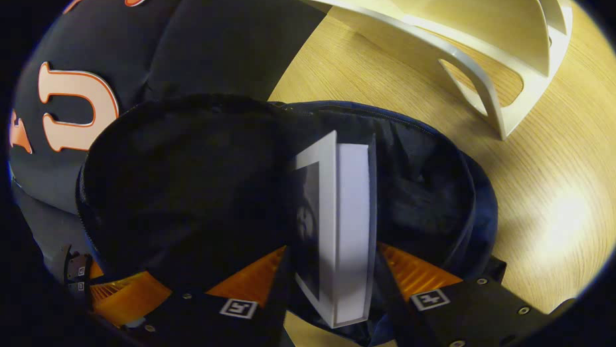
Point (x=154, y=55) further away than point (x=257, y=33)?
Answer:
No.
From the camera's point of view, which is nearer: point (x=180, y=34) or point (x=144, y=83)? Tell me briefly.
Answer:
Comparing how far point (x=180, y=34) and point (x=144, y=83) are from the camera, the nearer is point (x=180, y=34).
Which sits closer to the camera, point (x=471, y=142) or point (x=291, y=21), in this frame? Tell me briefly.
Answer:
For point (x=471, y=142) versus point (x=291, y=21), closer to the camera is point (x=471, y=142).
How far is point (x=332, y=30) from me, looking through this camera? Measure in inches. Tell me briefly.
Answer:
Point (x=332, y=30) sits 13.4 inches from the camera.
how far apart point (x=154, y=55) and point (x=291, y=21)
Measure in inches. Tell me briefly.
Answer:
Going straight from point (x=154, y=55) to point (x=291, y=21) covers 11.9 inches.
